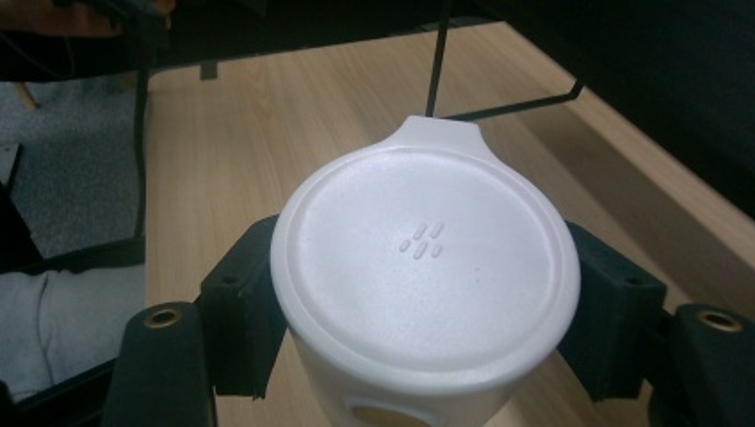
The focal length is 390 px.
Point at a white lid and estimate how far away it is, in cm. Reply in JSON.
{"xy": [426, 267], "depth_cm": 7.8}
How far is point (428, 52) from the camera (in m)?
0.724
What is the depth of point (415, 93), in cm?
62.7
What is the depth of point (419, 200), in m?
0.088
